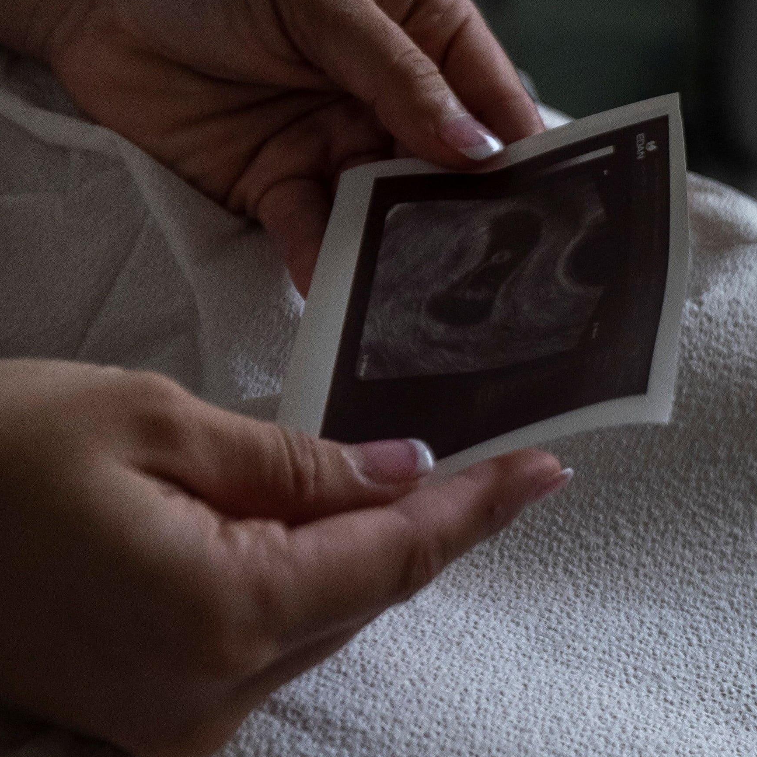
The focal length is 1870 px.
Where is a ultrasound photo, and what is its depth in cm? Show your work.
Pixel: (500, 292)
Edges: (281, 402), (688, 205)
Size in pixels = √((688 - 281)² + (402 - 205)²) = 452 px
Physical size ≈ 9.3 cm
Depth = focal length · physical size / size in pixels = 1870 · 9.3 / 452 = 38.5 cm
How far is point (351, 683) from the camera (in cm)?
34.5
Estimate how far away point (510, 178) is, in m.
0.406
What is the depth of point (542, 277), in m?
0.389
